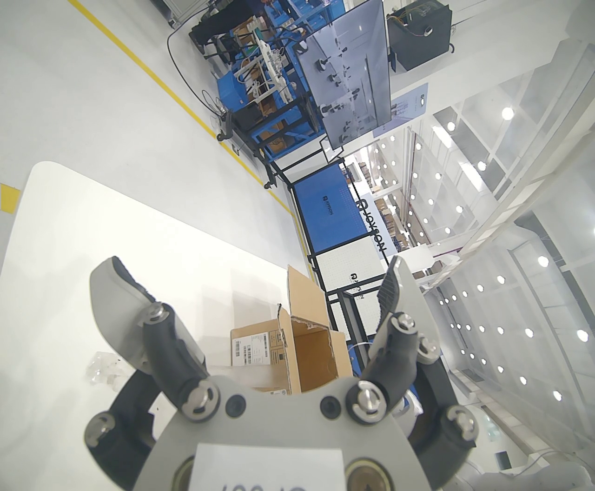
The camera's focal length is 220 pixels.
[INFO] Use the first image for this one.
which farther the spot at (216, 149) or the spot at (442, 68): The spot at (442, 68)
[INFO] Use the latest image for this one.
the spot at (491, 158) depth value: 3.92m
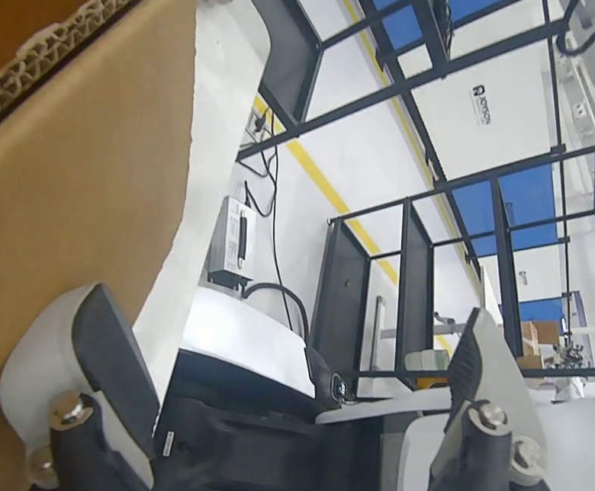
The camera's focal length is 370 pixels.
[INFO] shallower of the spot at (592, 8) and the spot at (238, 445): The spot at (592, 8)
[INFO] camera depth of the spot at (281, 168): 1.61m
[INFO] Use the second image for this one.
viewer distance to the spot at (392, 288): 2.26m
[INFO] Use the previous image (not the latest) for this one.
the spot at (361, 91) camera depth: 2.42m
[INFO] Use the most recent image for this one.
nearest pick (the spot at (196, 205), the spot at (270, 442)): The spot at (196, 205)
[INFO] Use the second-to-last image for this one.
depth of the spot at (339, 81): 2.29m
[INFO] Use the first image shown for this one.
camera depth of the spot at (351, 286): 1.20m
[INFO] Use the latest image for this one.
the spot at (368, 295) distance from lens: 1.89m
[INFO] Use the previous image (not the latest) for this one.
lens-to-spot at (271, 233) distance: 2.73m
